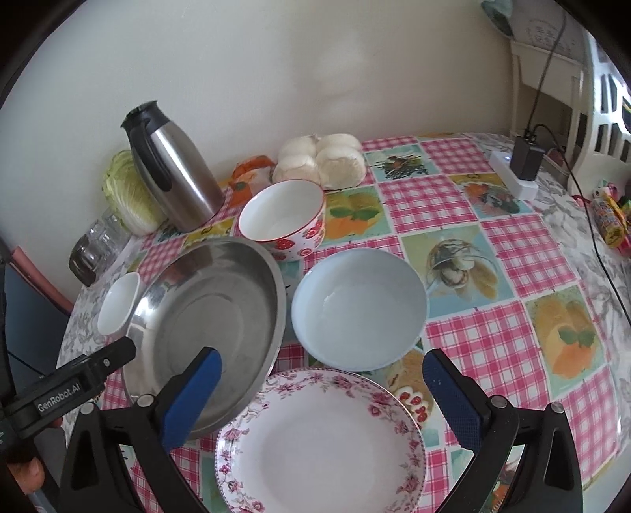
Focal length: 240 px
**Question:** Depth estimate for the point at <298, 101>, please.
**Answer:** 423 millimetres

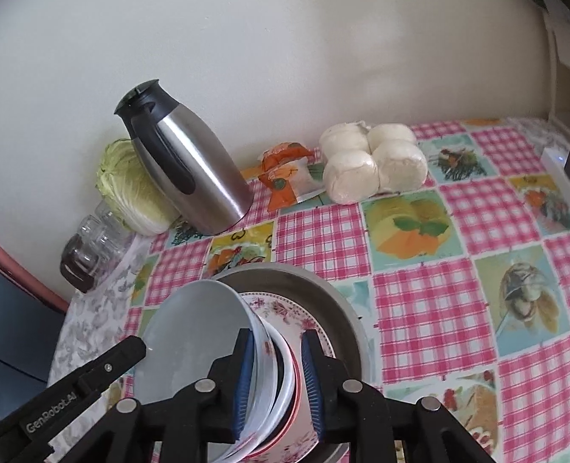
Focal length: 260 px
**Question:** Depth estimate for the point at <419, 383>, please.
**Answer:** 189 millimetres

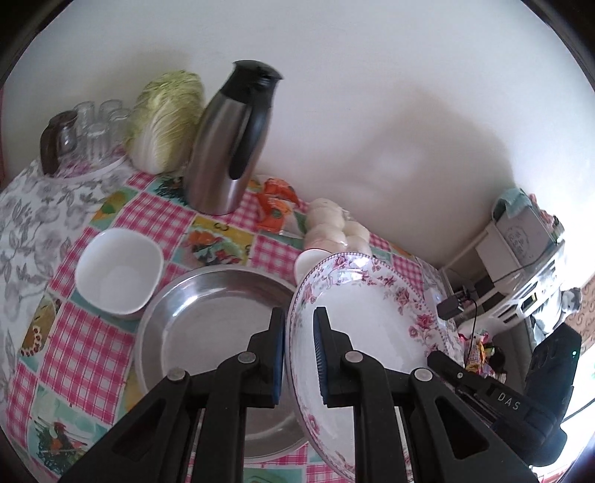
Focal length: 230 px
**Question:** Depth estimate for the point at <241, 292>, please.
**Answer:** 295 millimetres

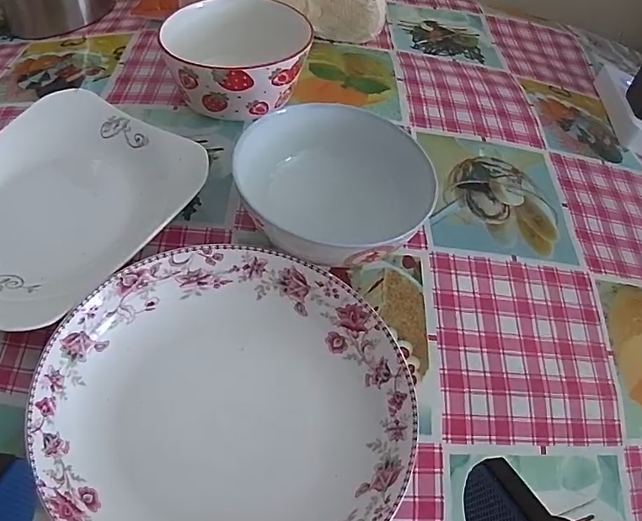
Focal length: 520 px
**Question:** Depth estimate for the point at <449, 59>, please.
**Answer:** 484 millimetres

